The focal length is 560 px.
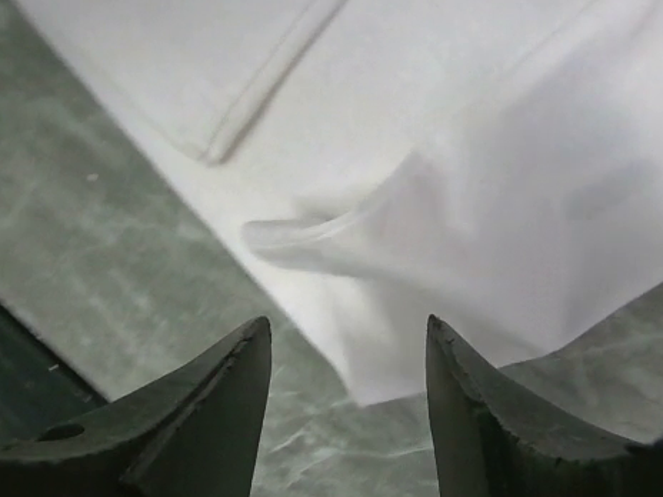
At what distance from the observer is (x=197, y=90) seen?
188 mm

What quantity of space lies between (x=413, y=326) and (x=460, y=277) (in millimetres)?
25

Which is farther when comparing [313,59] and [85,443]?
[313,59]

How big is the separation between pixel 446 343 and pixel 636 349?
0.097 meters

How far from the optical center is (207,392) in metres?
0.095

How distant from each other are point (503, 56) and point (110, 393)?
20.9cm

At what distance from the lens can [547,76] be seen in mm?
157

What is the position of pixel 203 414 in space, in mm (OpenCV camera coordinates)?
(-20, 27, 91)

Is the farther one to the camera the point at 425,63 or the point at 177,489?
the point at 425,63

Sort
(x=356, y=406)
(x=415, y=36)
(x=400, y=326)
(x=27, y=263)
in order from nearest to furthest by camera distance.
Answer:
(x=415, y=36) < (x=400, y=326) < (x=356, y=406) < (x=27, y=263)

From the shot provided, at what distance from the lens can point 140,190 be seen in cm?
21.0

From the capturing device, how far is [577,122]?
0.159 metres

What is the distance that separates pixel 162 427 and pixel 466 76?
0.427ft

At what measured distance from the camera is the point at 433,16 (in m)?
0.161

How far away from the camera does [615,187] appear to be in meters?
0.162

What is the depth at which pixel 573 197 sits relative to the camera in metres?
0.166

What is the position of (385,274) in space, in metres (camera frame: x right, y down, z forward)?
(0.018, 0.009, 0.187)

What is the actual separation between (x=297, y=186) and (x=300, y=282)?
0.035 metres

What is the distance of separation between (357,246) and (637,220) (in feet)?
0.283

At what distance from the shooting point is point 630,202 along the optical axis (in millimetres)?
162

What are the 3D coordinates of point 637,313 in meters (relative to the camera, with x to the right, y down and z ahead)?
(0.099, 0.021, 0.174)

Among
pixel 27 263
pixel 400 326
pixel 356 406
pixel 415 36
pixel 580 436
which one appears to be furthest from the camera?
pixel 27 263
